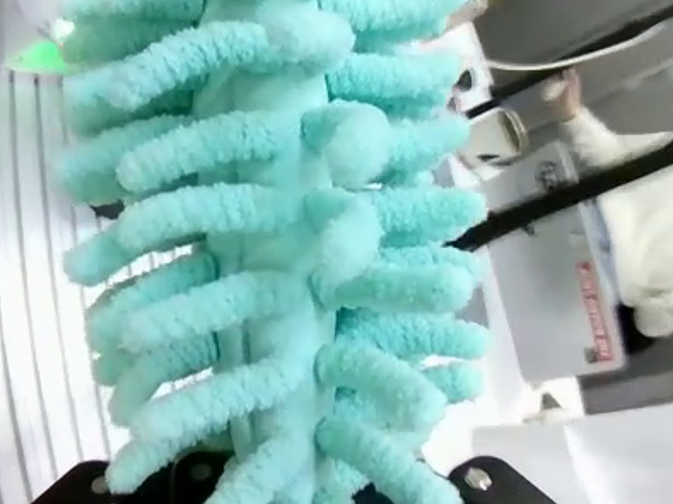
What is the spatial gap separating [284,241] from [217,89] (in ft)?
0.083

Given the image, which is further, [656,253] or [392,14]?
[656,253]

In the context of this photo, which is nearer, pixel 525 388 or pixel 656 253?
pixel 525 388

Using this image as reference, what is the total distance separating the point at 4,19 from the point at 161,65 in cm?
63.6

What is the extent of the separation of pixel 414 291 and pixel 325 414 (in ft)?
0.079

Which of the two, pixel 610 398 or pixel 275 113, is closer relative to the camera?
pixel 275 113

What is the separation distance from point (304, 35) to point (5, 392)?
53.0 centimetres

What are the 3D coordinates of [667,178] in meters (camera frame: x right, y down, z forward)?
(0.883, -0.180, 1.480)

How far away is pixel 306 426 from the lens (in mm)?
95

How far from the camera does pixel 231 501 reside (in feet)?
0.283

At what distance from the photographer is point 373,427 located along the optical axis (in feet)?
0.312

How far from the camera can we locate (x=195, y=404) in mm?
88

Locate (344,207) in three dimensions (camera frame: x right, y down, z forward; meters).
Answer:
(0.001, -0.006, 0.091)

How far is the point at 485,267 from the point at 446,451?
32.3cm

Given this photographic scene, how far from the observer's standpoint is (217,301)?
0.289 ft

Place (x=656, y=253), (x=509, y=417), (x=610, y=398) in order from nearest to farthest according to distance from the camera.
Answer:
(x=509, y=417) → (x=656, y=253) → (x=610, y=398)

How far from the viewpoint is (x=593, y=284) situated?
84.2 centimetres

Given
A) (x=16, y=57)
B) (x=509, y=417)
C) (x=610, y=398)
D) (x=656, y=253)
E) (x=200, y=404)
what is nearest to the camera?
(x=200, y=404)

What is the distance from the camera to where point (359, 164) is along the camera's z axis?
0.090 m

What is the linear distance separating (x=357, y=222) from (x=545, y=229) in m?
0.870

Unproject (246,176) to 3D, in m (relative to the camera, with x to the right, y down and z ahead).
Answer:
(-0.013, -0.011, 0.091)

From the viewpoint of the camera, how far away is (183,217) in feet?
0.289

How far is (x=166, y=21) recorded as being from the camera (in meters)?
0.092
